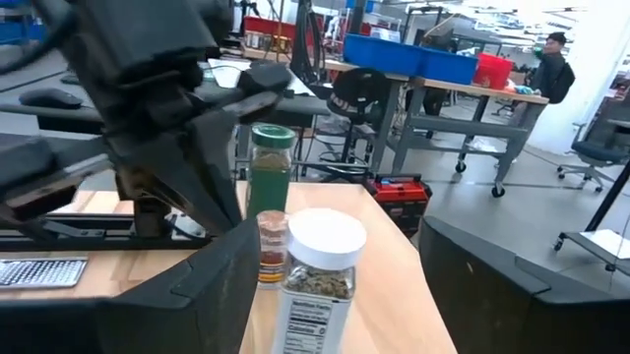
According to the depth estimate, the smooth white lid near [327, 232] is 0.184 m from the camera.
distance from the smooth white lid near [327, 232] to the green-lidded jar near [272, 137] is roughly 0.163 m
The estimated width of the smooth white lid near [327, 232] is 0.044 m.
